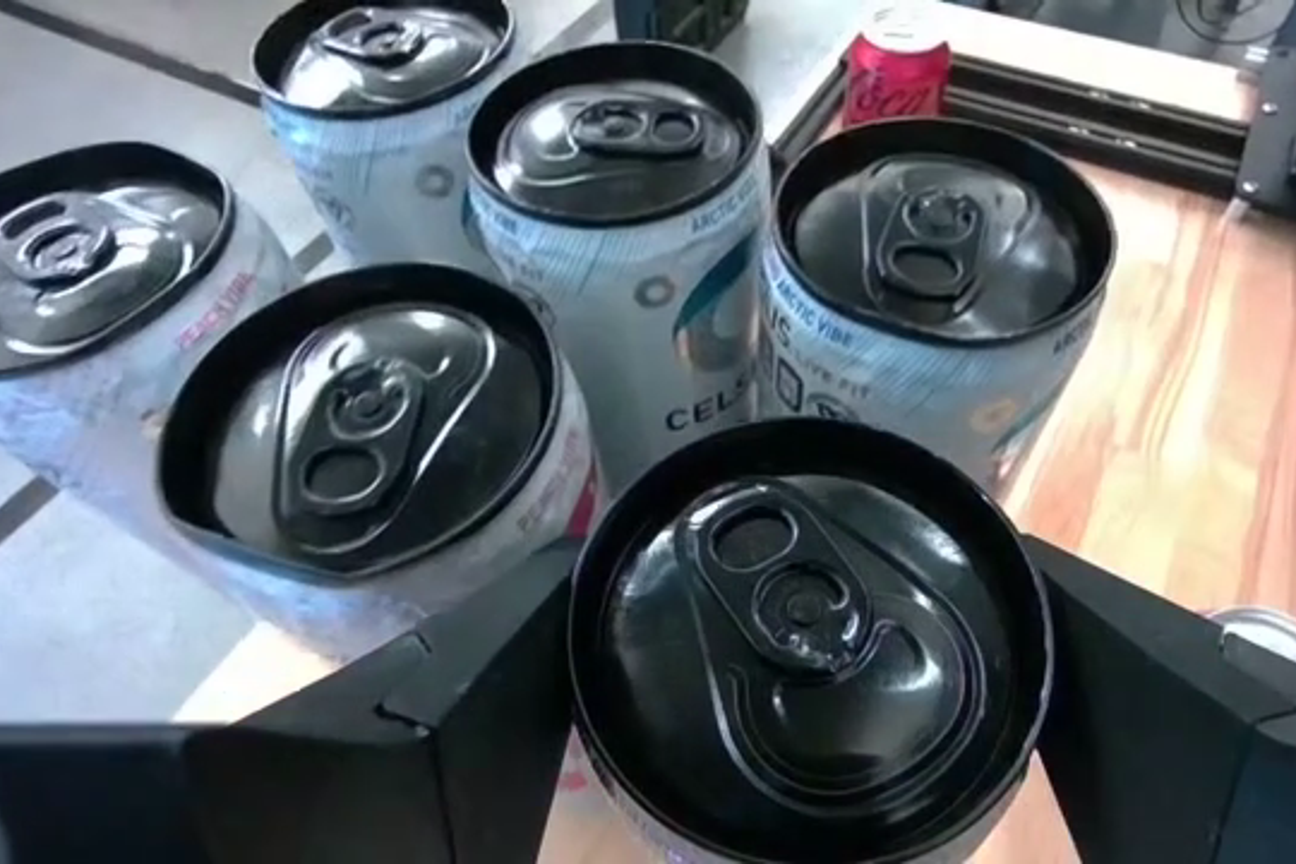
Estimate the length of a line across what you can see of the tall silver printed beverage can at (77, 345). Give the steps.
Physical size ≈ 6.0 cm
Edges: (24, 463), (165, 150)
Size in pixels = √((165 − 24)² + (463 − 150)²) = 343 px
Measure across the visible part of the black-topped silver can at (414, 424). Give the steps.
Physical size ≈ 5.1 cm
Edges: (197, 544), (555, 348)
Size in pixels = √((555 − 197)² + (544 − 348)²) = 408 px
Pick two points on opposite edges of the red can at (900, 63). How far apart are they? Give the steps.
Physical size ≈ 6.3 cm
Edges: (850, 63), (949, 63)
Size in pixels = 949 − 850 = 99 px
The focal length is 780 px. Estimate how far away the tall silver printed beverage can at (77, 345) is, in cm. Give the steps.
Depth = focal length × physical size ÷ size in pixels = 780 × 6.0 ÷ 343 = 13.6 cm
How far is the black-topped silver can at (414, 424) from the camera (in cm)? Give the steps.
Depth = focal length × physical size ÷ size in pixels = 780 × 5.1 ÷ 408 = 9.7 cm
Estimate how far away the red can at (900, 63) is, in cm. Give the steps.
Depth = focal length × physical size ÷ size in pixels = 780 × 6.3 ÷ 99 = 49.6 cm
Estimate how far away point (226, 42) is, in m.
2.389
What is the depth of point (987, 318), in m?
0.115
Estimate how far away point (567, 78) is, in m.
0.152
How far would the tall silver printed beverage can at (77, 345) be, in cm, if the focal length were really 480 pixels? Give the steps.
Depth = focal length × physical size ÷ size in pixels = 480 × 6.0 ÷ 343 = 8.4 cm
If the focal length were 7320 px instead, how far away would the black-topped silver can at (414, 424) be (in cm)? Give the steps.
Depth = focal length × physical size ÷ size in pixels = 7320 × 5.1 ÷ 408 = 91.5 cm
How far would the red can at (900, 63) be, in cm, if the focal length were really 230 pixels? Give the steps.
Depth = focal length × physical size ÷ size in pixels = 230 × 6.3 ÷ 99 = 14.6 cm
